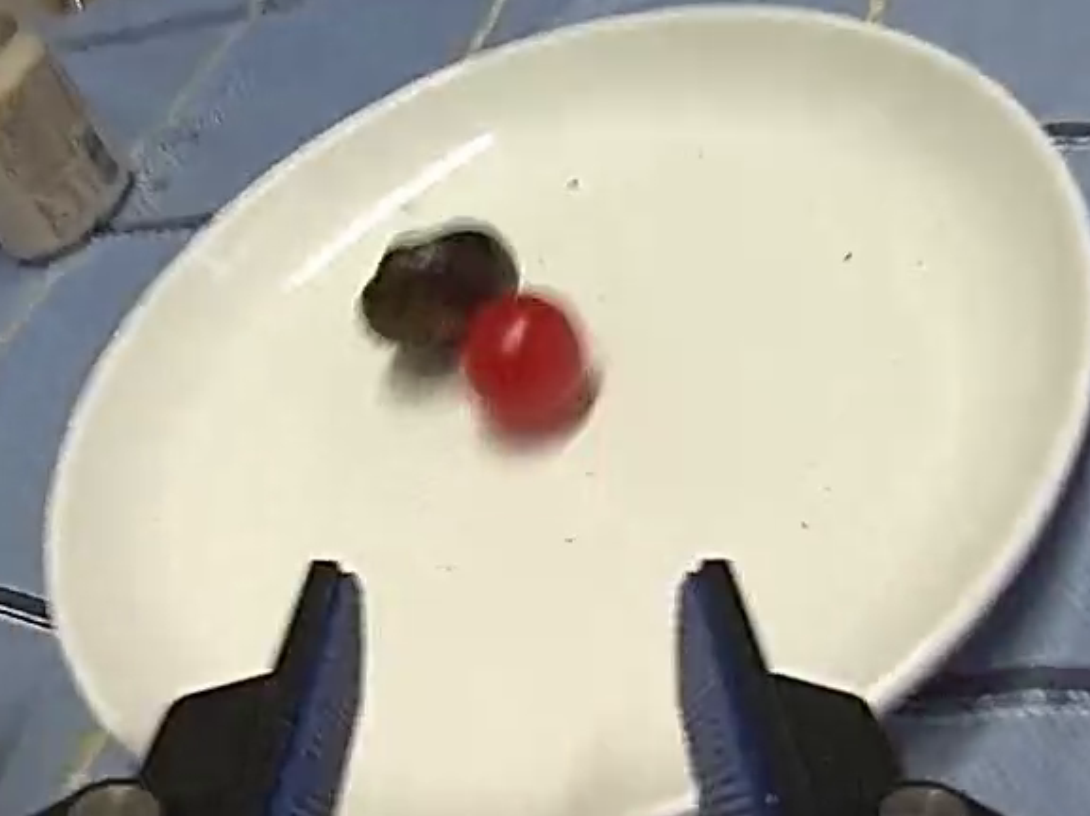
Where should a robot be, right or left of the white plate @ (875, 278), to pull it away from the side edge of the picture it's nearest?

left

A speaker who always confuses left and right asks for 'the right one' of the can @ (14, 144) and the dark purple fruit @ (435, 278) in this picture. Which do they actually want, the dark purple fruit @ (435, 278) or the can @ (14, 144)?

the can

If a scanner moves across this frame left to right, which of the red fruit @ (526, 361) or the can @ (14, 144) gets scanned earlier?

the can

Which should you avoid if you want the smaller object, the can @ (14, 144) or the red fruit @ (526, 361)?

the can

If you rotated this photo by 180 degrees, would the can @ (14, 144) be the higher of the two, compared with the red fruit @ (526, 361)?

no

